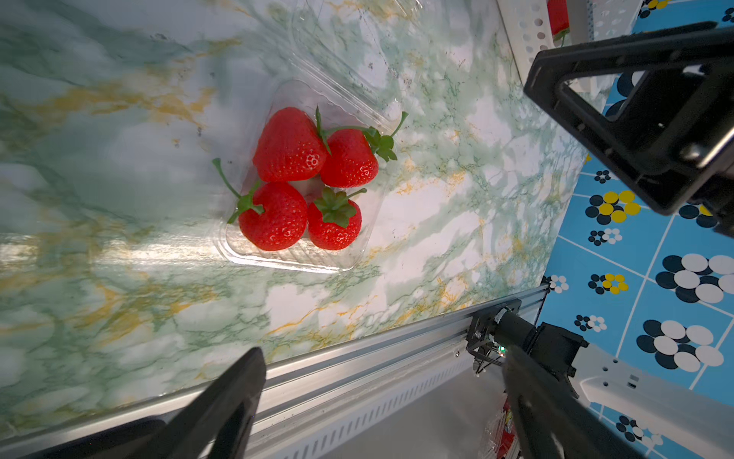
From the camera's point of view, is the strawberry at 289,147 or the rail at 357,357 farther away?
The rail is the more distant one.

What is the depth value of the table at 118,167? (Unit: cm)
Depth: 12.6 cm.

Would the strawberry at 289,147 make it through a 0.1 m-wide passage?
yes

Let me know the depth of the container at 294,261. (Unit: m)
Roughly 0.200 m.

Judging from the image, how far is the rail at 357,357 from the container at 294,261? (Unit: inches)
About 5.7 in apart.

